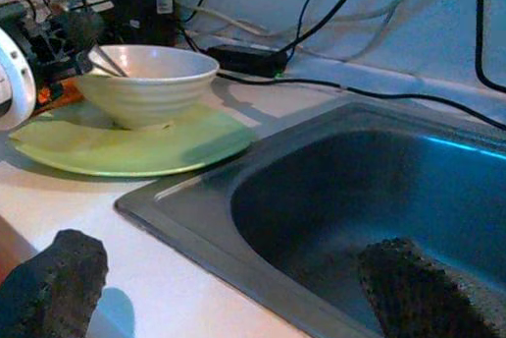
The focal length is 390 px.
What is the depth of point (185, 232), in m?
0.274
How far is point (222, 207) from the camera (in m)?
0.306
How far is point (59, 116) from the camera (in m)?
0.424
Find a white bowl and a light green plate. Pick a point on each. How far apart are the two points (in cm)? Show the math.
White bowl: pixel (137, 105), depth ≈ 37.6 cm
Light green plate: pixel (73, 138), depth ≈ 38.1 cm
Offset in the image plane ≈ 7.0 cm
Depth offset = 38.1 - 37.6 = 0.5 cm
Straight-line distance = sqrt(offset in the image plane^2 + depth offset^2) = sqrt(7.0^2 + 0.5^2) = 7.0 cm
